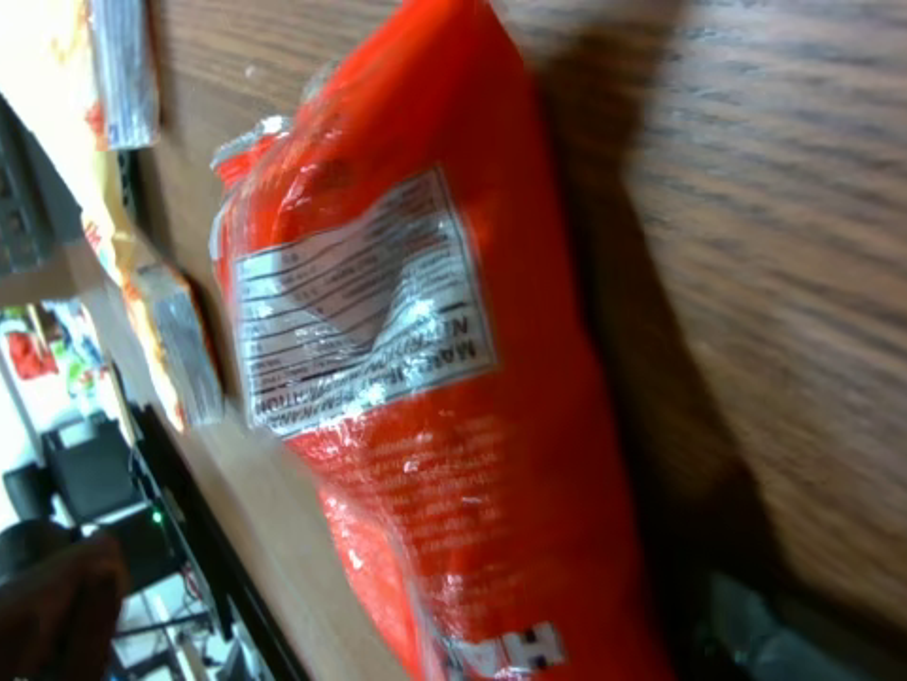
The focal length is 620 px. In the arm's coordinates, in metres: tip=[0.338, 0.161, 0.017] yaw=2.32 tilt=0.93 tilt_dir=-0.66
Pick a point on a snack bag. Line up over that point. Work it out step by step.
Snack bag: pixel (422, 369)
Going straight down, the gripper lands at: (553, 465)
Offset right in the picture ≈ -0.001 m
Offset up in the picture ≈ 0.035 m
Picture right, in the arm's axes = (cos(yaw), sin(yaw)) = (cos(2.32), sin(2.32)) = (-0.681, 0.732)
Picture up, in the arm's axes = (-sin(yaw), cos(yaw)) = (-0.732, -0.681)
Move = offset right · picture right + offset up · picture up = -0.001 · (-0.681, 0.732) + 0.035 · (-0.732, -0.681) = (-0.025, -0.025) m
New position = tip + move = (0.338, 0.161) + (-0.025, -0.025) = (0.313, 0.136) m
Distance to move = √((-0.025)² + (-0.025)²) = 0.035 m
Lined up before moving (within 0.02 m)? 0.035 ≥ 0.02, so no
